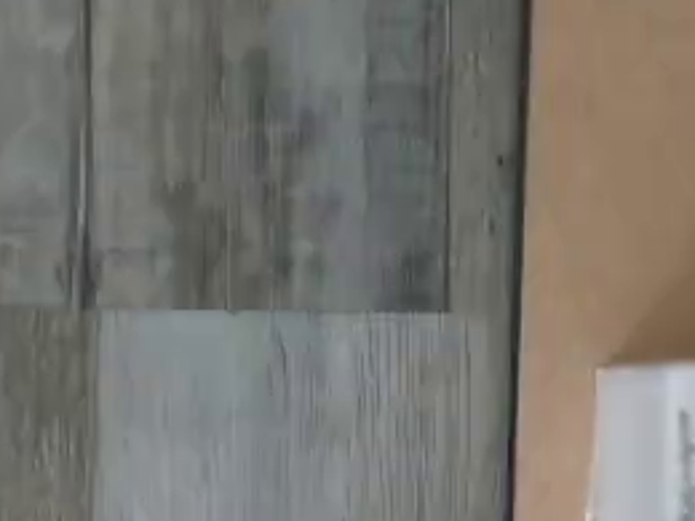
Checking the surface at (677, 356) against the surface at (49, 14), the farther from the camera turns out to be the surface at (49, 14).
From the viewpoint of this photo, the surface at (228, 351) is 0.385m away.
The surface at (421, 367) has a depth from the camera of 0.380m.
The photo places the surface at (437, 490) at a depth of 0.377m.
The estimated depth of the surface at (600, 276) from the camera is 0.305m.
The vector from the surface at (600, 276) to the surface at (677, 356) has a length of 0.021m.
